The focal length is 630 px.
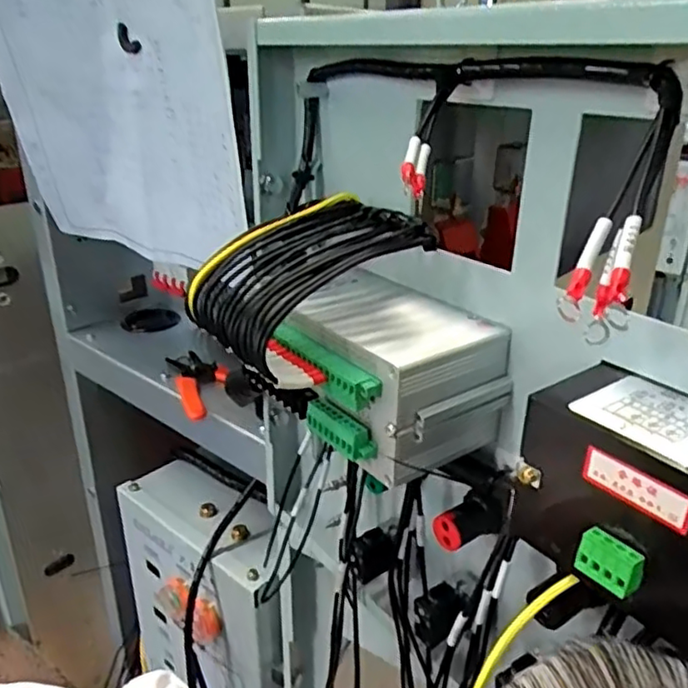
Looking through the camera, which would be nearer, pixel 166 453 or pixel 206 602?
pixel 206 602

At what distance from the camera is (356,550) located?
430 mm

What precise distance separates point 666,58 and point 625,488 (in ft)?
0.51

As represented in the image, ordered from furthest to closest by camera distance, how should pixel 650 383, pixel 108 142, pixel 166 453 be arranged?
1. pixel 166 453
2. pixel 108 142
3. pixel 650 383

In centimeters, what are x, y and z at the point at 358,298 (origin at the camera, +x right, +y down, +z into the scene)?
(0.8, -2.6, 36.4)

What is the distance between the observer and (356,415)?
316 millimetres

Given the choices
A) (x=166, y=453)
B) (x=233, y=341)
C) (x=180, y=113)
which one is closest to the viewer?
(x=233, y=341)

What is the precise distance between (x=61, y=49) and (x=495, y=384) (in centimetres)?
44.5

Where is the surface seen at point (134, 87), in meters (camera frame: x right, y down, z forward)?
(-0.186, -0.228, 0.565)

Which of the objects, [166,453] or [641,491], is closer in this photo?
[641,491]

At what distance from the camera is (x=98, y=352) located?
0.77 meters

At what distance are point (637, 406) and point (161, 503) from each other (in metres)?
0.65

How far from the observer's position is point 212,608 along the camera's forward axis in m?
0.71

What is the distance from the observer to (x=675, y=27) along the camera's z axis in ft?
0.66

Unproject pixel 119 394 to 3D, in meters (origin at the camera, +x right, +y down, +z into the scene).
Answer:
(-0.283, 0.063, 0.800)

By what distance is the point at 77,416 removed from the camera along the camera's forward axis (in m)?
0.88

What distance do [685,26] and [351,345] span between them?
18.5cm

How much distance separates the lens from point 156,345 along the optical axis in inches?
32.24

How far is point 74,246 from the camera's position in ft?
2.52

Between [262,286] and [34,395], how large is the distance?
133.7cm

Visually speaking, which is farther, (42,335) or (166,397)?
(42,335)

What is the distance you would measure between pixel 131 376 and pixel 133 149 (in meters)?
0.27

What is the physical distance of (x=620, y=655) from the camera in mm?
233
